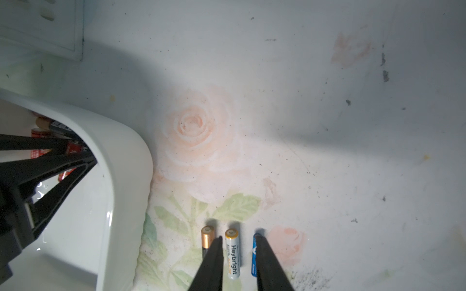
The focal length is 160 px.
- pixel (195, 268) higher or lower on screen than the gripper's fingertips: Lower.
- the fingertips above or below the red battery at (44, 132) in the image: Below.
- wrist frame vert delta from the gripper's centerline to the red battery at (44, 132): Up: 27 mm.
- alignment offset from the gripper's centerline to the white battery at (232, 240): Left: 3 mm, down: 65 mm.
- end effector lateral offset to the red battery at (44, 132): Left: 197 mm.
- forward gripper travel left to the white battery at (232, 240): 48 mm.
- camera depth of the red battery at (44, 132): 168 mm.
